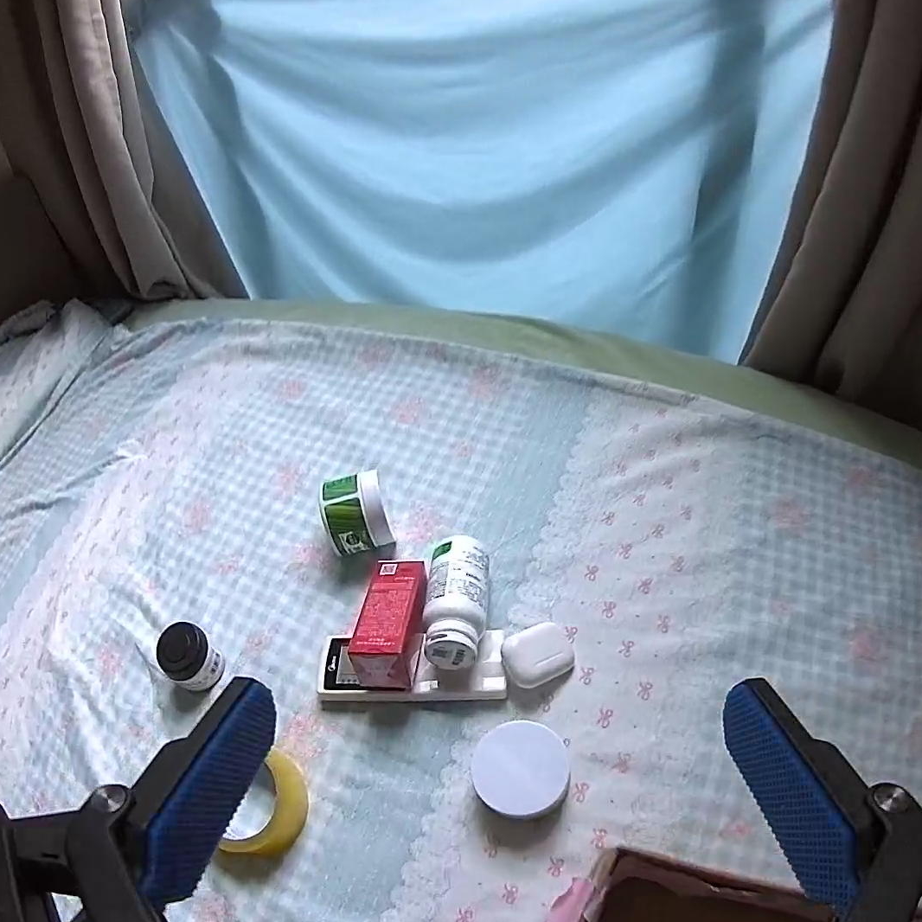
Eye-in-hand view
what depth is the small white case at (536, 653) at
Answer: 40.0 centimeters
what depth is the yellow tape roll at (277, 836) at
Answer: 32.5 centimeters
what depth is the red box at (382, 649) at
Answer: 36.6 centimeters
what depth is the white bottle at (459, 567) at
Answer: 41.7 centimeters
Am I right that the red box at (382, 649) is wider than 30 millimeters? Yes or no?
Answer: Yes
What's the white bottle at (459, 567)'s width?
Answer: 4.6 centimeters
